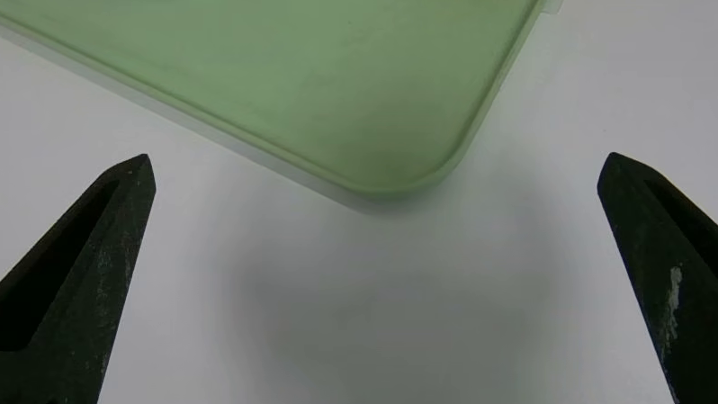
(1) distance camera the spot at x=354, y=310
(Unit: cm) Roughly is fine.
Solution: The spot at x=354, y=310 sits 22 cm from the camera.
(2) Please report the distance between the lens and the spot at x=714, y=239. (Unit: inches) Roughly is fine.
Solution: The camera is separated from the spot at x=714, y=239 by 3 in.
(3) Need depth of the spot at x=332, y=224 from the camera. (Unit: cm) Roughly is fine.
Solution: From where the picture was taken, the spot at x=332, y=224 is about 23 cm away.
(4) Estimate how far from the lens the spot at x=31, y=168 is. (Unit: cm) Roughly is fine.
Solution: The z-distance from the camera to the spot at x=31, y=168 is 26 cm.
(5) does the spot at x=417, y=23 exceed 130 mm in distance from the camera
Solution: Yep
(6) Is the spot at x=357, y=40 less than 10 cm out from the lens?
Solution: Nope
